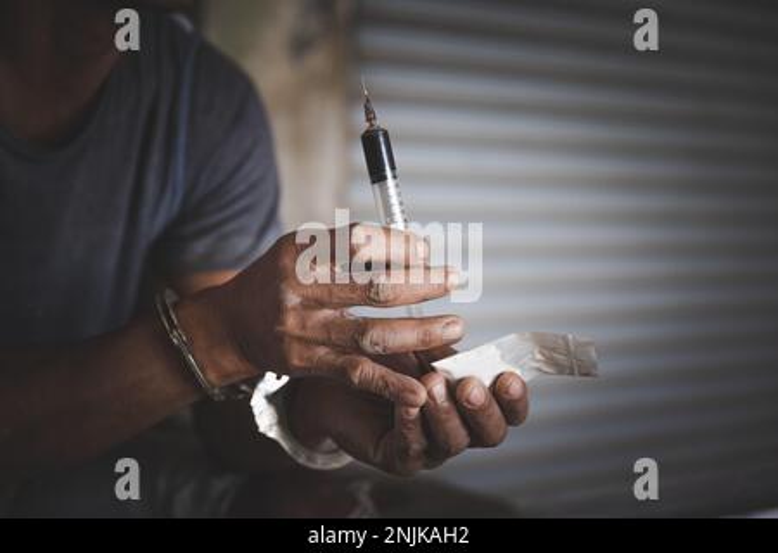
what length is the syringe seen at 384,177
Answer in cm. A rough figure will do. 16 cm
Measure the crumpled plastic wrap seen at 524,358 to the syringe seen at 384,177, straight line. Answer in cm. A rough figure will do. 15 cm
